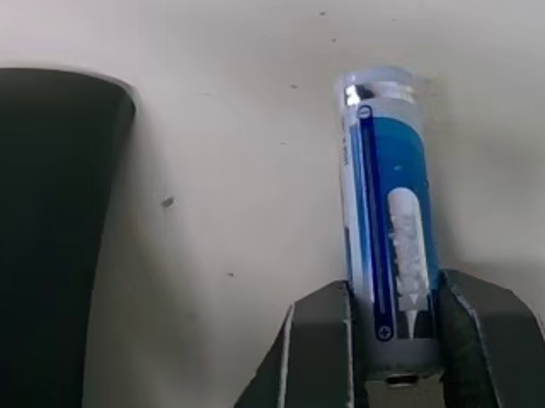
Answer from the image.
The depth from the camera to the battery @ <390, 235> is ninety-five millimetres.
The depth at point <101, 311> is one hundred nine millimetres.
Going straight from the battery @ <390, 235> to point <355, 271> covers seven millimetres.
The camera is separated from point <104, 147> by one hundred eleven millimetres.
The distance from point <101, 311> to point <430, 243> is fifty-four millimetres.
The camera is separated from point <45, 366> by eighty-seven millimetres.
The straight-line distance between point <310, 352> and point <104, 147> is fifty-six millimetres.
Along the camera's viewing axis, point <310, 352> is seventy-three millimetres out.
